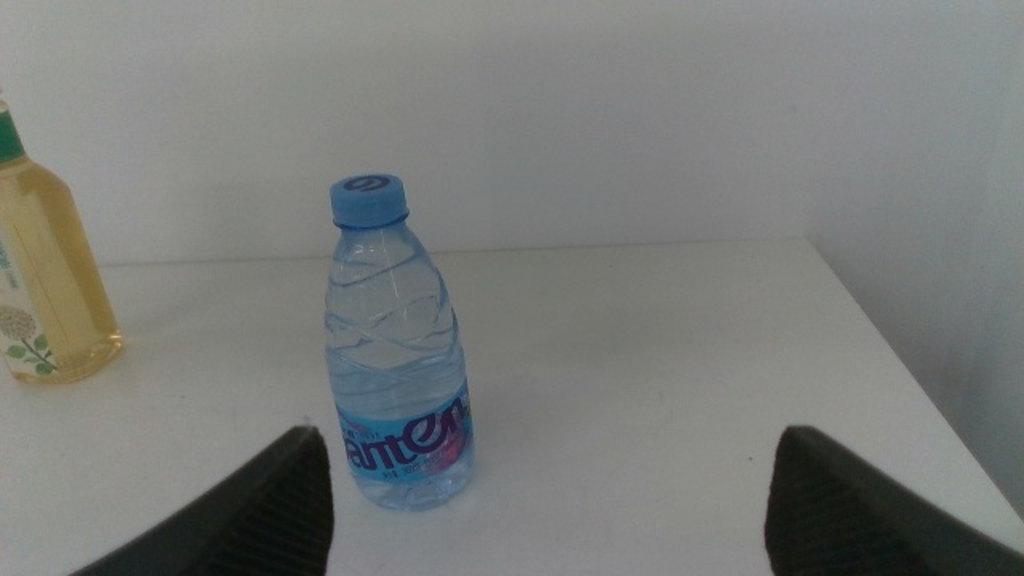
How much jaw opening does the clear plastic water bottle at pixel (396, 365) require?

2.4 in, roughly.

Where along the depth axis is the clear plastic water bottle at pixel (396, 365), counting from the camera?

Roughly 12.8 in.

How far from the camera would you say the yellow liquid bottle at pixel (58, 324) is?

The yellow liquid bottle at pixel (58, 324) sits about 19.0 in away.

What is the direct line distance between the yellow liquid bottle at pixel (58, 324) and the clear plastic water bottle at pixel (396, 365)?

Somewhere around 11.5 in.

